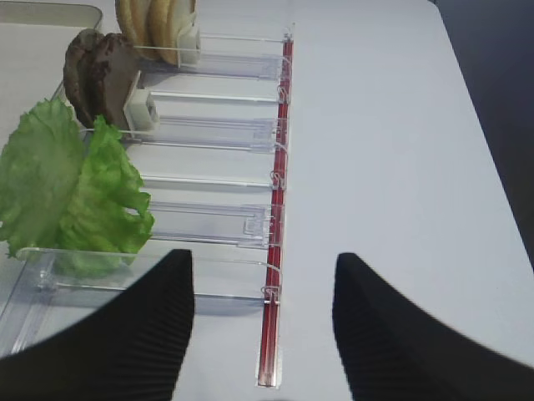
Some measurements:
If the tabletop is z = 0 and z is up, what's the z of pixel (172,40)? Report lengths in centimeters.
4.9 cm
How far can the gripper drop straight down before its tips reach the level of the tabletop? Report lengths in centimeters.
17.6 cm
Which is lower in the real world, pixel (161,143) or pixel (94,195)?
pixel (161,143)
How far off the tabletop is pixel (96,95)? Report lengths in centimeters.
7.1 cm
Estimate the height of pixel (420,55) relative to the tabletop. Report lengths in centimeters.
0.0 cm
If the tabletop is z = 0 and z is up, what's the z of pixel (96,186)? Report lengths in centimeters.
6.8 cm
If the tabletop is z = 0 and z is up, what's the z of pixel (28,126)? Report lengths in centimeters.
11.2 cm
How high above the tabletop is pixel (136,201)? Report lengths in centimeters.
6.8 cm
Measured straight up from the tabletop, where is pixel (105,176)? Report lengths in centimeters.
7.6 cm
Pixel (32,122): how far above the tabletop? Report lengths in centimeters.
11.1 cm
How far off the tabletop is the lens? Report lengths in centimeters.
28.8 cm
